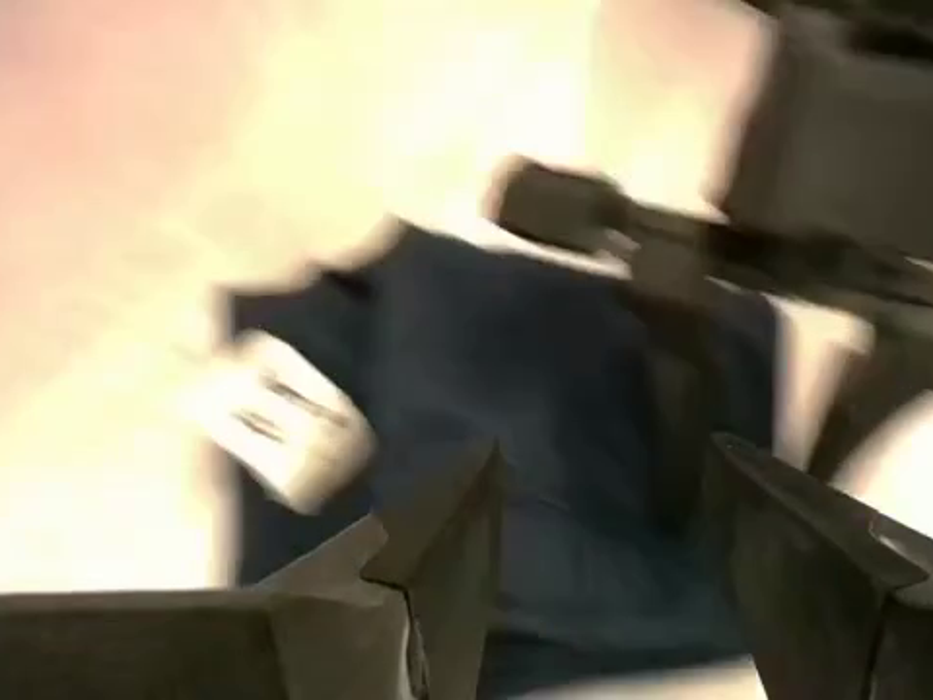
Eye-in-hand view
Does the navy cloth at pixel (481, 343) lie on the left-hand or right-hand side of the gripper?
left

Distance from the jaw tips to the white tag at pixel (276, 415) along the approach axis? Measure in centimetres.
10.2

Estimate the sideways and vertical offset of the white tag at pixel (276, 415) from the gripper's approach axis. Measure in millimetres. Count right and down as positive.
[-103, 38]

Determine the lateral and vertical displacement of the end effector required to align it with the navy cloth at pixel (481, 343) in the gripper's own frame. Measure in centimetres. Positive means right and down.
[-3.6, 2.7]

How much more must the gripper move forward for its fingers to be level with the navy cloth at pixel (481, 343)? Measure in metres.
0.145

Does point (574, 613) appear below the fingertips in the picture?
yes

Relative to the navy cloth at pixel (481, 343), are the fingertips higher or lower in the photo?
lower

